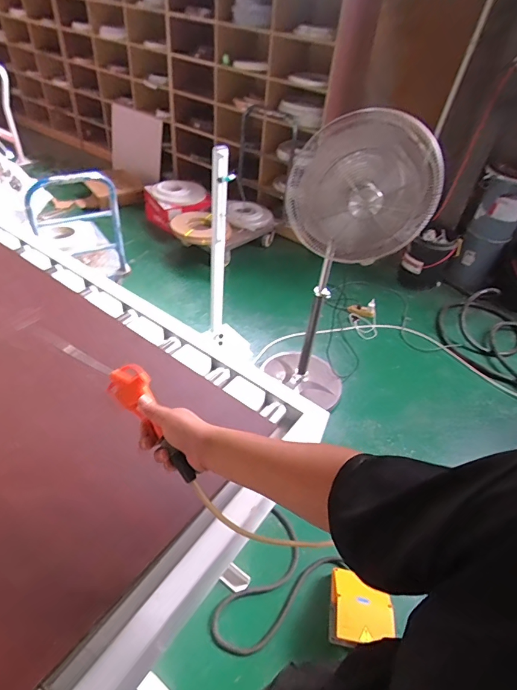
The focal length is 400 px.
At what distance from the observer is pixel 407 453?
1841 millimetres

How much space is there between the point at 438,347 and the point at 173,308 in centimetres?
163.8

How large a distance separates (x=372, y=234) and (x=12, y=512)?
1158mm

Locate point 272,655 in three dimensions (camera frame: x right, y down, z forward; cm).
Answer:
(4.1, 93.8, 122.1)

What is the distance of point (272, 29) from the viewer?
2.307m

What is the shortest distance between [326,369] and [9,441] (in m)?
1.604

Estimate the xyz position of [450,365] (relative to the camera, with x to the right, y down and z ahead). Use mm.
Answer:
(1133, 123, 2387)

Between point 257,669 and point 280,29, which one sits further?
point 280,29

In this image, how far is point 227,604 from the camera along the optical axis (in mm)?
1298

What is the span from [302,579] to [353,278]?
1.983 metres

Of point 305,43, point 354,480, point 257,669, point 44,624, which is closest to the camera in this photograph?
point 354,480

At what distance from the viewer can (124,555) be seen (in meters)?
0.615

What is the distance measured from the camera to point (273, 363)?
2.208 metres

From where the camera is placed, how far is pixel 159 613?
593 millimetres

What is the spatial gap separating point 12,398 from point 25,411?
41mm

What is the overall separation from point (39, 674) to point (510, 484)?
62.2 cm

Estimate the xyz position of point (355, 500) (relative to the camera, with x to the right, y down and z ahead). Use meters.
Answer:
(0.098, 0.158, 0.411)

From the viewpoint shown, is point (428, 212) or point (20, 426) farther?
point (428, 212)

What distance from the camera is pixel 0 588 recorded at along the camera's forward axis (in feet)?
1.886

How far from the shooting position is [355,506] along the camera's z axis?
40.5cm

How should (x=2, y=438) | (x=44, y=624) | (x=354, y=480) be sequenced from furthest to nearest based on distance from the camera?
(x=2, y=438) → (x=44, y=624) → (x=354, y=480)

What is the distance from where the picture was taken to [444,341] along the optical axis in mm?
2539

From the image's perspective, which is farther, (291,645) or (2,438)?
(291,645)
